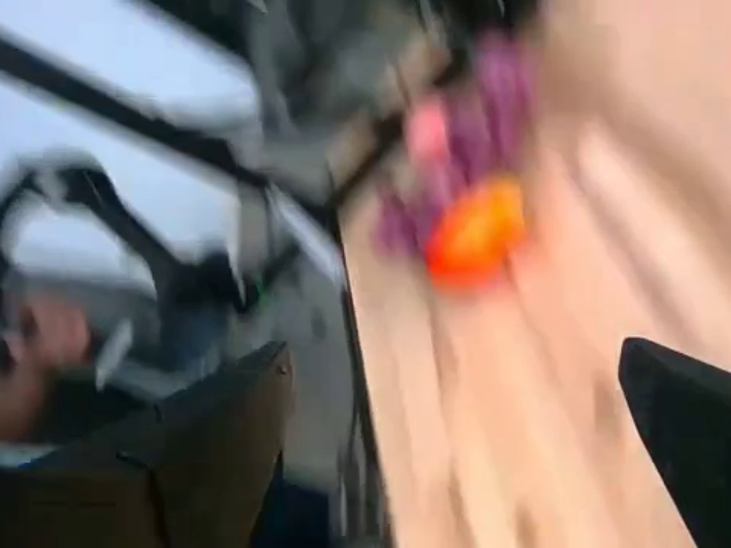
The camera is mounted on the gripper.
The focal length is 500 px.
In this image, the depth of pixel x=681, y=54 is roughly 38.4 cm.
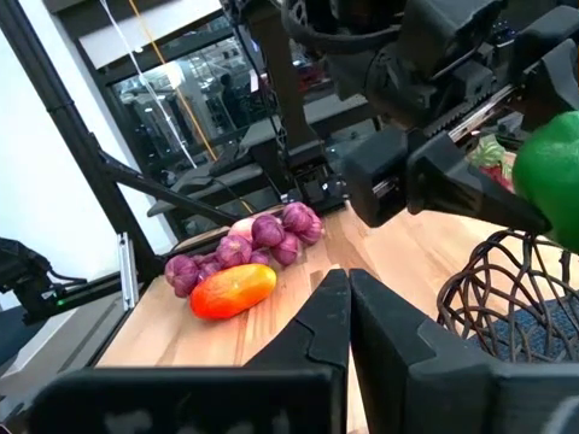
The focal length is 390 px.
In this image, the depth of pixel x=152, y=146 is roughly 377.0 cm.
